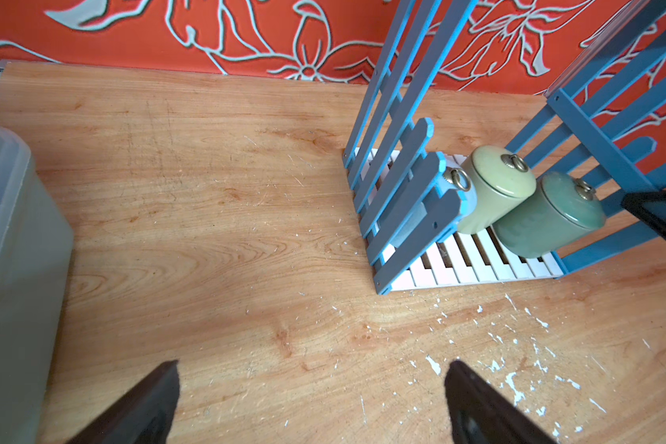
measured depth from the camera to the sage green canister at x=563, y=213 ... 30.3 centimeters
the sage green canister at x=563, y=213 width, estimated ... 7.5 centimeters
